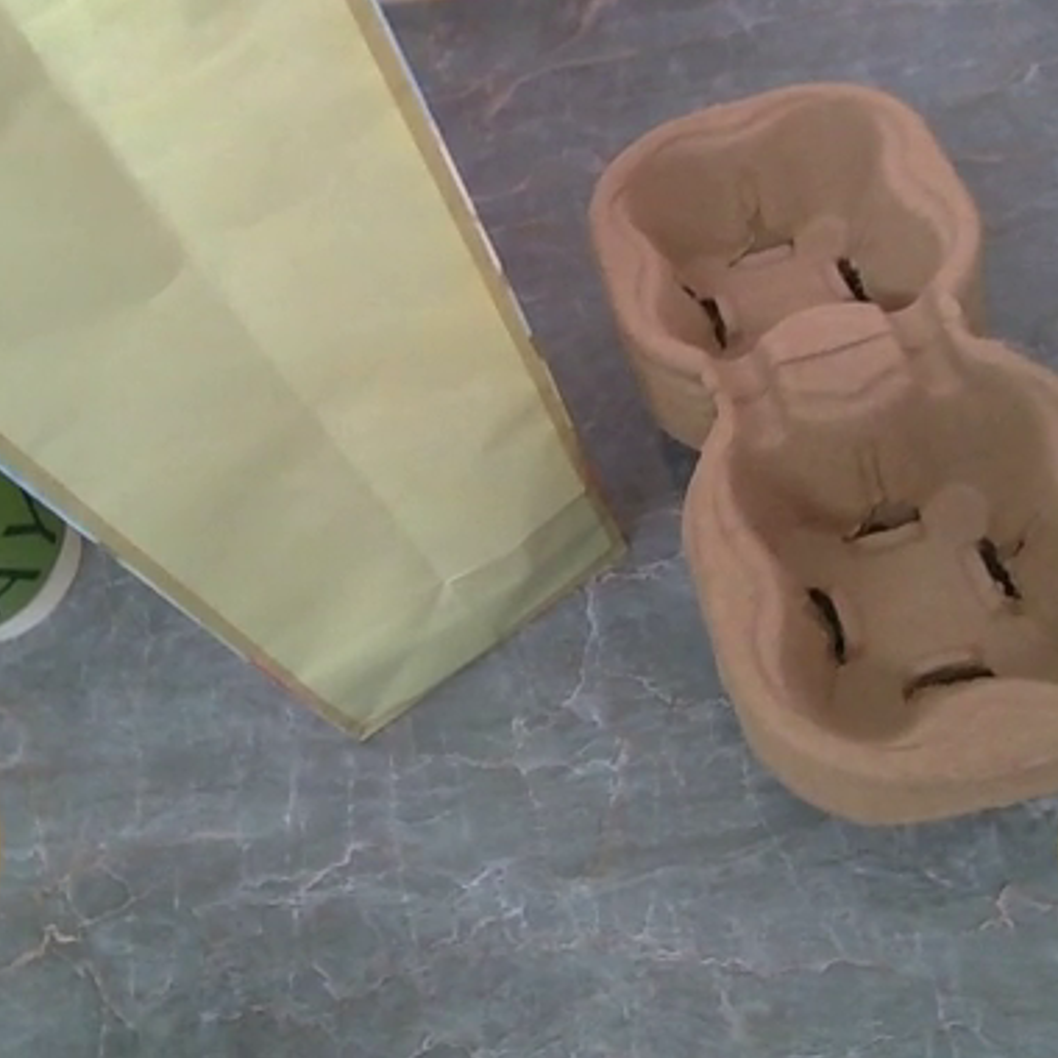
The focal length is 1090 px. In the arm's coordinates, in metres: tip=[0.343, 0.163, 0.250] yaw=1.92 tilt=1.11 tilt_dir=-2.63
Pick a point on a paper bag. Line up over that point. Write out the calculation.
Paper bag: pixel (148, 260)
Going straight down, the gripper lands at: (804, 1051)
Error right in the image ≈ -0.084 m
Error up in the image ≈ 0.112 m
Image right, in the arm's axes = (cos(yaw), sin(yaw)) = (cos(1.92), sin(1.92)) = (-0.342, 0.940)
Image up, in the arm's axes = (-sin(yaw), cos(yaw)) = (-0.940, -0.342)
Move = error right × image right + error up × image up = -0.084 × (-0.342, 0.940) + 0.112 × (-0.940, -0.342) = (-0.077, -0.117) m
Target = tip + move = (0.343, 0.163) + (-0.077, -0.117) = (0.266, 0.046) m
Distance to move = √((-0.077)² + (-0.117)²) = 0.140 m
Already lined up (within 0.02 m)? 0.140 ≥ 0.02, so no
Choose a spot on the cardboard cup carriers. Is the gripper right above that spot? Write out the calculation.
Cardboard cup carriers: pixel (903, 566)
Going straight down, the gripper lands at: (804, 1051)
Error right in the image ≈ 0.047 m
Error up in the image ≈ 0.108 m
Image right, in the arm's axes = (cos(yaw), sin(yaw)) = (cos(1.92), sin(1.92)) = (-0.342, 0.940)
Image up, in the arm's axes = (-sin(yaw), cos(yaw)) = (-0.940, -0.342)
Move = error right × image right + error up × image up = 0.047 × (-0.342, 0.940) + 0.108 × (-0.940, -0.342) = (-0.118, 0.007) m
Target = tip + move = (0.343, 0.163) + (-0.118, 0.007) = (0.225, 0.170) m
Distance to move = √((-0.118)² + 0.007²) = 0.118 m
Lined up (within 0.02 m)? 0.118 ≥ 0.02, so no
